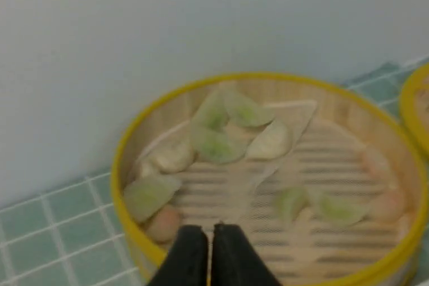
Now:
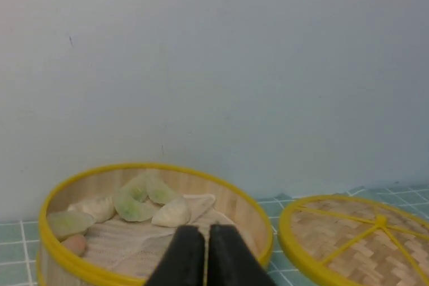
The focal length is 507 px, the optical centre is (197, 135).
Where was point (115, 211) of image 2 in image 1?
[197, 152]
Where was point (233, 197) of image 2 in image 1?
[343, 103]
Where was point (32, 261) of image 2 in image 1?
[115, 235]
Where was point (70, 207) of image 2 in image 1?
[144, 166]
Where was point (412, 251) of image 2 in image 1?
out of view
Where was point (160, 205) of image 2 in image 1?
[250, 129]
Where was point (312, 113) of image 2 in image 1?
out of view
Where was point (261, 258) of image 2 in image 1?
[414, 207]
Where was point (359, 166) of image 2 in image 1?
out of view
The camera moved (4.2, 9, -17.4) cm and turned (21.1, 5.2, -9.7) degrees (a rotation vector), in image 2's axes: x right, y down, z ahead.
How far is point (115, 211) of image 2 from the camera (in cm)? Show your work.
In image 1: (197, 152)
Lens distortion: small
Without the rotation = (197, 152) rotated by (-21.1, -5.2, 9.7) degrees = (129, 346)
Parallax in y = 346 - 211 = 135 px
Pixels from centre = 346 - 135 = 211 px
Depth = (focal length * move down - pixels from centre * move ahead) / parallax = (507 * 9 - 211 * (-17.4)) / 135 = (4563 - (-3671.4)) / 135 = 8234.4 / 135 = 61.0 cm
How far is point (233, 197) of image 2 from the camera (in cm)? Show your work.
In image 1: (343, 103)
Lens distortion: small
Without the rotation = (343, 103) rotated by (-21.1, -5.2, 9.7) degrees = (288, 315)
Parallax in y = 315 - 197 = 118 px
Pixels from centre = 315 - 135 = 180 px
Depth = (focal length * move down - pixels from centre * move ahead) / parallax = (507 * 9 - 180 * (-17.4)) / 118 = (4563 - (-3132)) / 118 = 7695 / 118 = 65.2 cm
